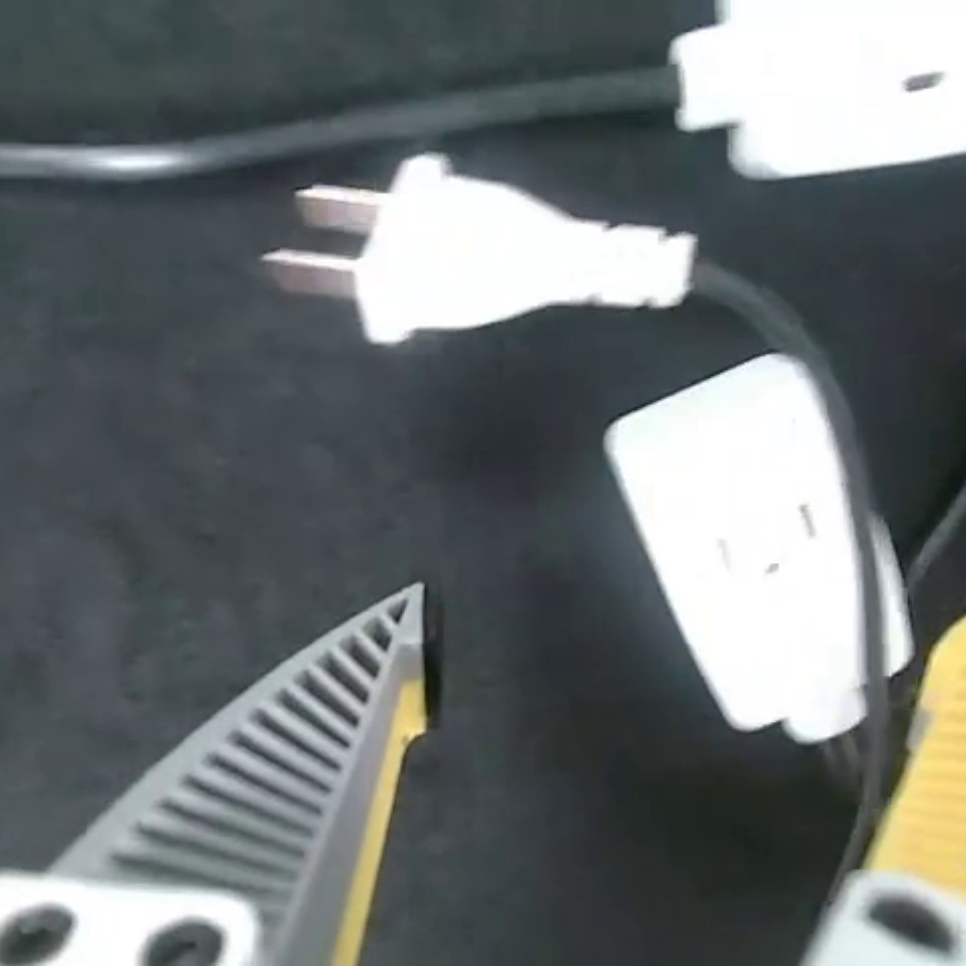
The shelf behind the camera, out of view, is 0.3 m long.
the white outlet socket seen at [767, 532] broader than 6 centimetres
(yes/no)
No
How long is the white outlet socket seen at [767, 532] physically? Use centimeters.
5.9 centimetres
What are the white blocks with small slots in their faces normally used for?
Supplying power to plugs
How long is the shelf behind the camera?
0.3 m
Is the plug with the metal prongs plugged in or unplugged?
Unplugged
Find the distance between the loose white two-prong plug seen at [467, 250] and the white outlet socket seen at [767, 532]. Use centimeters.
5.8 centimetres
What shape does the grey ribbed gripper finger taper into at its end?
A pointed tip
